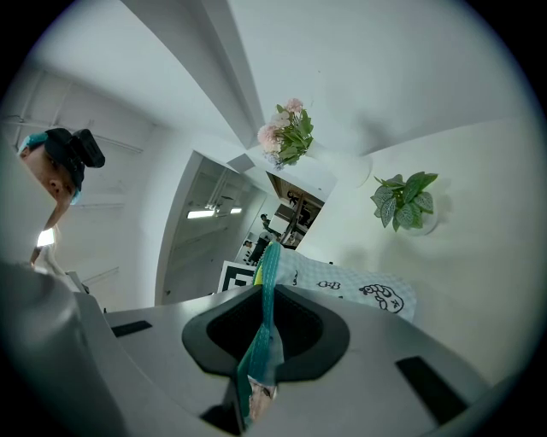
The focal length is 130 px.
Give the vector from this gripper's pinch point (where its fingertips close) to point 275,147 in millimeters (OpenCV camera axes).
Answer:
(21, -257, 218)

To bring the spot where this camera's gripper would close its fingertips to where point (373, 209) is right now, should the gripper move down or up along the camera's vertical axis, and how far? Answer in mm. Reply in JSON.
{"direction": "up", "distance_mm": 82}

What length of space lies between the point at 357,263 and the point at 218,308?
26.5 cm

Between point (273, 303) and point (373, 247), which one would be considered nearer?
point (273, 303)

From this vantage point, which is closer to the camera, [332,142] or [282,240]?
[332,142]

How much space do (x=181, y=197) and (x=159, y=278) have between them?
1.361 m

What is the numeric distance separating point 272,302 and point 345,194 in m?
0.490

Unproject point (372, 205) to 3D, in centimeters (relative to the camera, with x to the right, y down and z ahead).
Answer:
(24.5, -4.0, 26.4)

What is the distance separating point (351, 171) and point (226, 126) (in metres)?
0.808

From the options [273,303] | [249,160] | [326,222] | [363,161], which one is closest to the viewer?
[273,303]

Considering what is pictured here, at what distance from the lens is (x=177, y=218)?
154.4 cm

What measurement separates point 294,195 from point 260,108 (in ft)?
9.072

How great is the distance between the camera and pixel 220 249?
4.922 metres

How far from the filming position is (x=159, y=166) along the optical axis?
1313 millimetres

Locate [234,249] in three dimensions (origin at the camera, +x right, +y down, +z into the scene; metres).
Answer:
(-1.382, 1.079, 4.846)

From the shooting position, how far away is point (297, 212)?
1.988 metres

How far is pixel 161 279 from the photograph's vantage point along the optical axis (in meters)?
1.641

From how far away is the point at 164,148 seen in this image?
1282 millimetres

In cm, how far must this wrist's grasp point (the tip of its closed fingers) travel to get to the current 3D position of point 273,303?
2.0

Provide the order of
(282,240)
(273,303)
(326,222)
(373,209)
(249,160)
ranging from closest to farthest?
(273,303) < (373,209) < (326,222) < (249,160) < (282,240)

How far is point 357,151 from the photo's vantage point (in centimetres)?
58.1

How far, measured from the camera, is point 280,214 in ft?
6.178

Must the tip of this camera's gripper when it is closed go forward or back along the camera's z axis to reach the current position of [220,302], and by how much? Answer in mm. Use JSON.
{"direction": "back", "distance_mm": 32}

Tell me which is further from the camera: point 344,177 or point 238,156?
point 238,156

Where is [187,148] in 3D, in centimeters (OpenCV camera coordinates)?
(-97.1, -85.7, 125.2)

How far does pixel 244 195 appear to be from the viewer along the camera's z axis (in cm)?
454.4

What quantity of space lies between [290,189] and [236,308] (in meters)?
3.116
